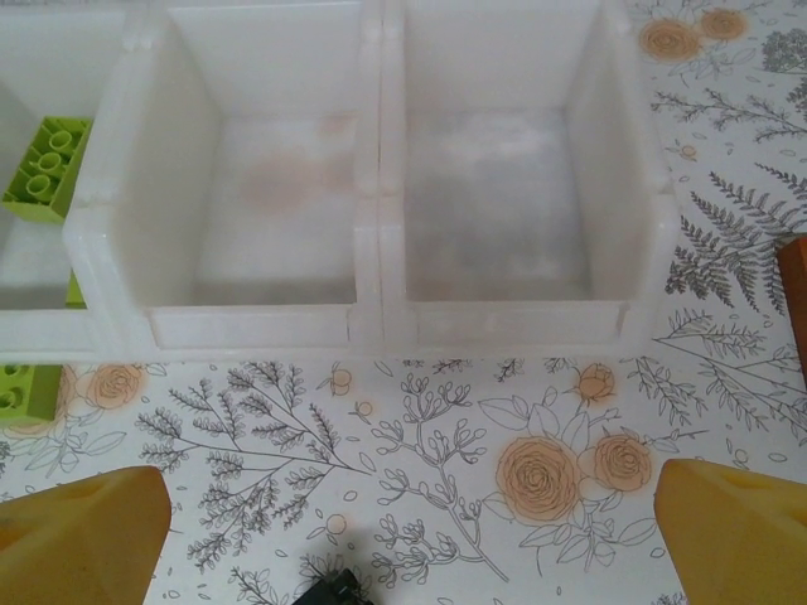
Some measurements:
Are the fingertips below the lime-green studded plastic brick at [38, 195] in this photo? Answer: yes
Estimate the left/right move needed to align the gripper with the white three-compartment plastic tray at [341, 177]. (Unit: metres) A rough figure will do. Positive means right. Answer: -0.04
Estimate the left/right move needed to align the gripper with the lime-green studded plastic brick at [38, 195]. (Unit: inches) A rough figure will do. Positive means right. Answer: -8
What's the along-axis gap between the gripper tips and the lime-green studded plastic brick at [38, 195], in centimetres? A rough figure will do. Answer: 21
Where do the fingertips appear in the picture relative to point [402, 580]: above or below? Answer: above
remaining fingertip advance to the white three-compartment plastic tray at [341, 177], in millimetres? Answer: 233
